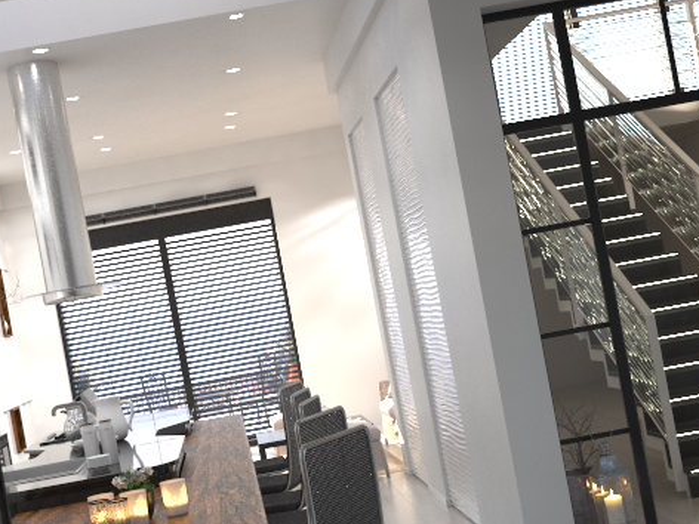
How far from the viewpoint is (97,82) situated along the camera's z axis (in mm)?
9599

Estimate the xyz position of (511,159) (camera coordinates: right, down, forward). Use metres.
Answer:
(0.79, -0.50, 6.52)

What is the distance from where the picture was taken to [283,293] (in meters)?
14.8

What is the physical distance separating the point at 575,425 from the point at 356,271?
8.25 m

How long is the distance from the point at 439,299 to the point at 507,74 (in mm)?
1621

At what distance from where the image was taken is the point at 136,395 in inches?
572

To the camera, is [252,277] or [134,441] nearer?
[134,441]

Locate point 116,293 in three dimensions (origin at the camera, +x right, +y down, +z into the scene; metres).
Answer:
(-2.65, 0.36, 14.75)

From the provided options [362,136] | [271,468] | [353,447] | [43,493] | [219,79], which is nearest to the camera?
[353,447]

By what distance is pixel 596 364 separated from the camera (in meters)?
6.52

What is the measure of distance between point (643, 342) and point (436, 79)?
2278mm

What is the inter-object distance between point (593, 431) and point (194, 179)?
8696 millimetres

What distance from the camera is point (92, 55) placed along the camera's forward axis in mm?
8680

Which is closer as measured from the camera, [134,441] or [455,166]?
[455,166]

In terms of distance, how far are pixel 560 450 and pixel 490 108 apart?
165 cm

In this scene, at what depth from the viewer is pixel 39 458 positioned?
7168 mm

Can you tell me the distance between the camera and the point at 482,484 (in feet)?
23.6

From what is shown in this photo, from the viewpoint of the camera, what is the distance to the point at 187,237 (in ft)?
48.7

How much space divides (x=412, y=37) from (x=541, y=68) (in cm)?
73

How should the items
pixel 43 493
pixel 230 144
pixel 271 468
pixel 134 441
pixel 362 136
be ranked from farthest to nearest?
pixel 230 144, pixel 362 136, pixel 271 468, pixel 134 441, pixel 43 493

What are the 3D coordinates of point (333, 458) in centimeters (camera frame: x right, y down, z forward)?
(-5, 66, 442)

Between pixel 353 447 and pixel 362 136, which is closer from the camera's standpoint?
pixel 353 447

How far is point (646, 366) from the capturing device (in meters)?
7.78
